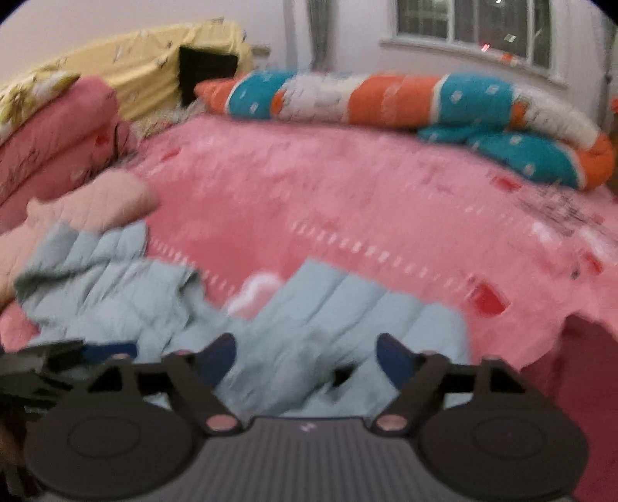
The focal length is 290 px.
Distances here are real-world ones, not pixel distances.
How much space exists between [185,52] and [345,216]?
1.329m

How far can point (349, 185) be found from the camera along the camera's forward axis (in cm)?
45.8

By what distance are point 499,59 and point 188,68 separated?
192.5 centimetres

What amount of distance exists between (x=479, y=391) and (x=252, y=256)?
312 mm

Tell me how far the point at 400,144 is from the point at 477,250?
0.380m

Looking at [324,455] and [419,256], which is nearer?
[324,455]

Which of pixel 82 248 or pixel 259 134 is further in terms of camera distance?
pixel 259 134

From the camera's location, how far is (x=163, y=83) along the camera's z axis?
3.294 feet

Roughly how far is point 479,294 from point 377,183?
260mm

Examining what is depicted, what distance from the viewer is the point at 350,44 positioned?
1676mm

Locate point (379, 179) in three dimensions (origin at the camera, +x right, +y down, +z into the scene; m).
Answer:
(0.121, -0.157, 0.465)

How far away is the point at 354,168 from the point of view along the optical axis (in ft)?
1.645

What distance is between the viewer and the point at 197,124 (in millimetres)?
897

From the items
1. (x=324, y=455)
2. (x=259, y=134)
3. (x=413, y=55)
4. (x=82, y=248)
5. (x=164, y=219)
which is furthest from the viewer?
(x=413, y=55)

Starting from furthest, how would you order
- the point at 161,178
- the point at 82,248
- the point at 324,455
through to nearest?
the point at 161,178 > the point at 82,248 > the point at 324,455

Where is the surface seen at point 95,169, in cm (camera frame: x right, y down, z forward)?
(-59.9, -28.6, 60.7)

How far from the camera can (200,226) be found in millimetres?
412

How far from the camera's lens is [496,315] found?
249mm

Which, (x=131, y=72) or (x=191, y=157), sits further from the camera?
(x=131, y=72)

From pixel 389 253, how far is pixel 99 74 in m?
1.311

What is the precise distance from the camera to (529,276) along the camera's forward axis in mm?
278

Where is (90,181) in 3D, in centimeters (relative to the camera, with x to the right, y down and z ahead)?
(-61.1, -25.3, 60.6)

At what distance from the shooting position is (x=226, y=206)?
44.6cm
